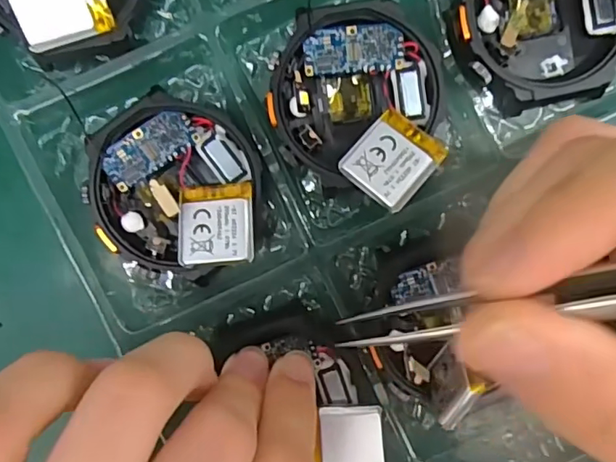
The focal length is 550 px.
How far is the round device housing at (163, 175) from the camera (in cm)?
15.6
